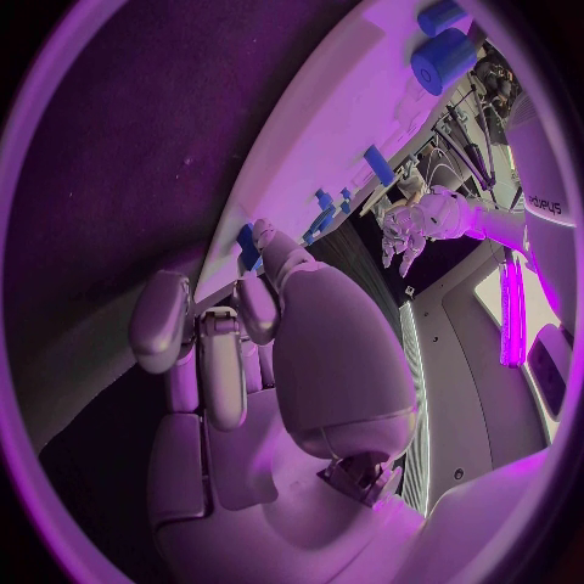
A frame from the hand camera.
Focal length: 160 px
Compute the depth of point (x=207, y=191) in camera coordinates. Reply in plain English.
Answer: The estimated depth of point (x=207, y=191) from the camera is 76 mm.
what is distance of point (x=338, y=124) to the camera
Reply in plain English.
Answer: The estimated depth of point (x=338, y=124) from the camera is 70 mm.
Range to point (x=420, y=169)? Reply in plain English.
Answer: Along the camera's viewing axis, point (x=420, y=169) is 1037 mm out.
